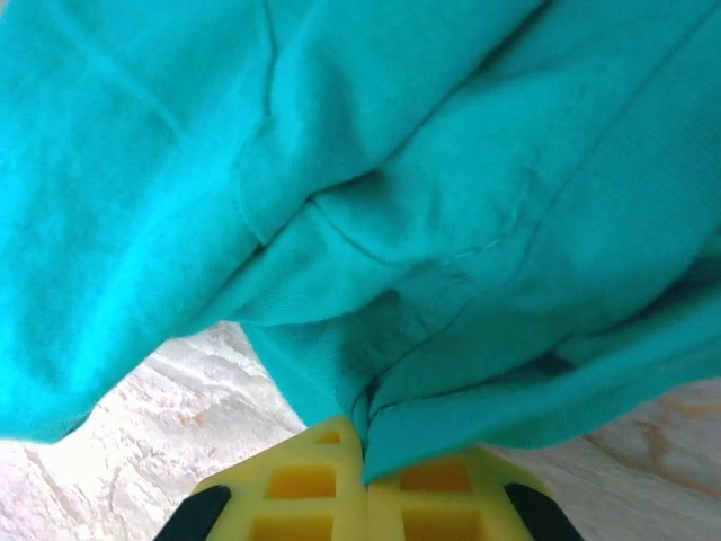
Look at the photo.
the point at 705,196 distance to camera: 7.0 cm
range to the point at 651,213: 7.2 cm
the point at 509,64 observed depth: 7.3 cm
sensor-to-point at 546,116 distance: 7.1 cm
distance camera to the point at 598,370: 8.3 cm
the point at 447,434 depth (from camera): 7.7 cm
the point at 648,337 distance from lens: 8.0 cm
